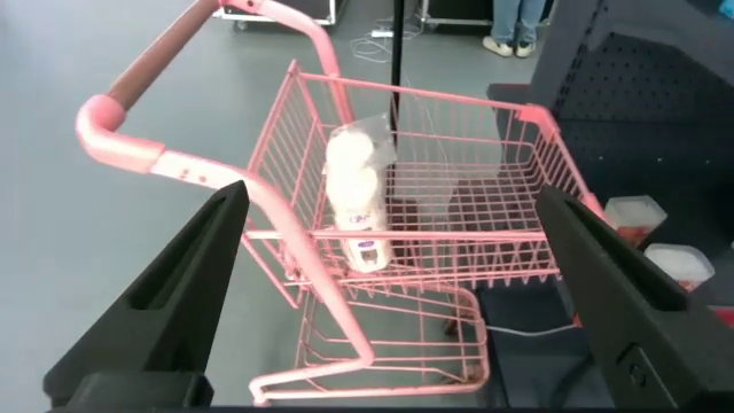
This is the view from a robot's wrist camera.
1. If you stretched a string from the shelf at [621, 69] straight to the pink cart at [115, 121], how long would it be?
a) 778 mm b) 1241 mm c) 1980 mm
a
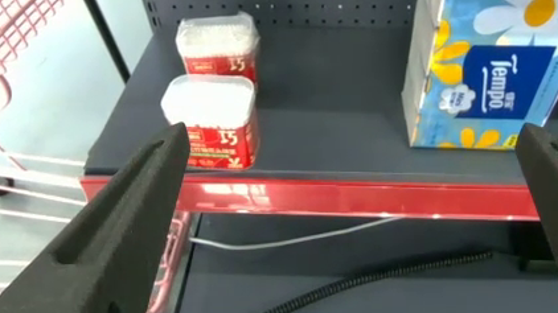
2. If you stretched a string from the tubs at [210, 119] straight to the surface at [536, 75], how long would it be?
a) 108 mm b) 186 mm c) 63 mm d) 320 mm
d
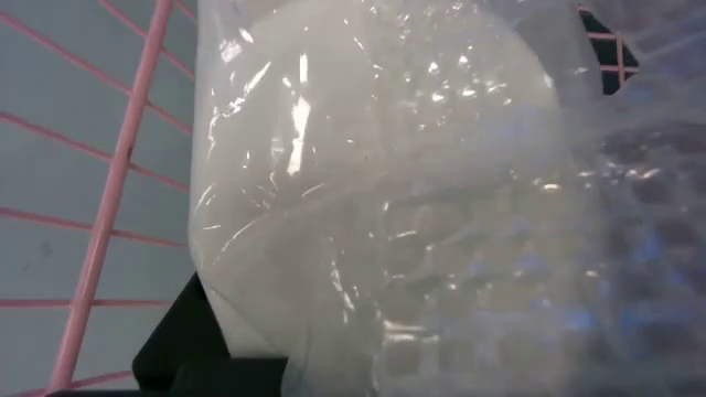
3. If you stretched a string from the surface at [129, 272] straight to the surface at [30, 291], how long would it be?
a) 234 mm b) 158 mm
a
